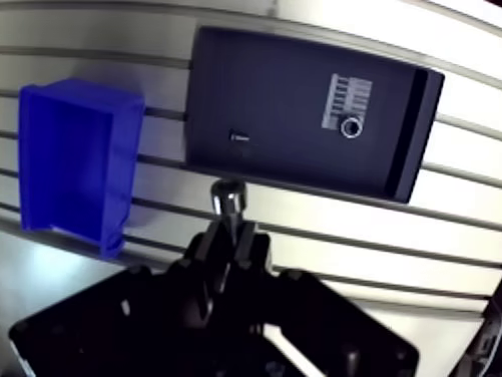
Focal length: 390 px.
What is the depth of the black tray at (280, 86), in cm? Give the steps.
Actual size ≈ 13.0 cm
Opposite edges: (298, 184), (321, 44)
Size in the image = √((321 - 298)² + (184 - 44)²) = 142 px
Distance = focal length · actual size / size in the image = 390 · 13.0 / 142 = 35.7 cm
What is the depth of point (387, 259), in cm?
41.3
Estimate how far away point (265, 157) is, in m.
0.356
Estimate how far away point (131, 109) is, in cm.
30.5
